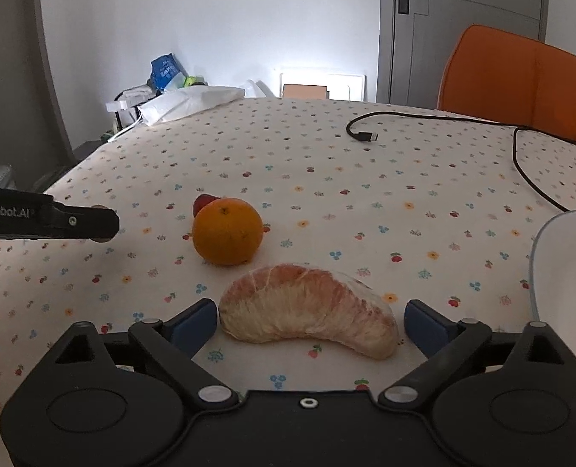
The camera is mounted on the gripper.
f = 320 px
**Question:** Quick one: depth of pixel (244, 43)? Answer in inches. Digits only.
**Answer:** 60.8

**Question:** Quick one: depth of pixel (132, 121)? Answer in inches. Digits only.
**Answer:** 75.2

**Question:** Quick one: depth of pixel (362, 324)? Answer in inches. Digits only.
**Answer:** 5.5

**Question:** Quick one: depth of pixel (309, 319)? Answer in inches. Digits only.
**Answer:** 5.7

